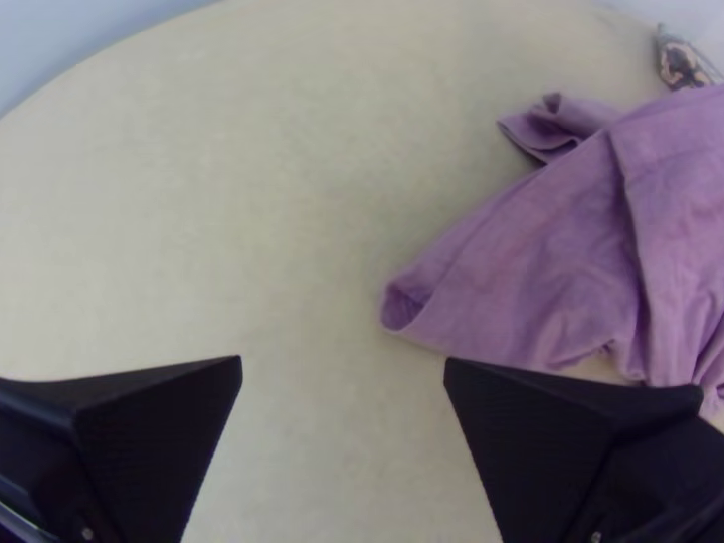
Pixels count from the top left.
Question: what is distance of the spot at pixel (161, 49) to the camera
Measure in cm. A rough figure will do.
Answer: It's about 22 cm away.

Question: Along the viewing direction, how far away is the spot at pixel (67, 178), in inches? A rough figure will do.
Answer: Around 8 in.

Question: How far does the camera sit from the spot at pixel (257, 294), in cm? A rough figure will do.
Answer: The depth is 19 cm.

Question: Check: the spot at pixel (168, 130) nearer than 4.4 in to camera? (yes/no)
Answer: No

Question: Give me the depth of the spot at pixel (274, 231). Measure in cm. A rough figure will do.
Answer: 20 cm.

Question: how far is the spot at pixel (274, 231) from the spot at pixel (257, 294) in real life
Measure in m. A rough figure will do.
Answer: Approximately 0.04 m.

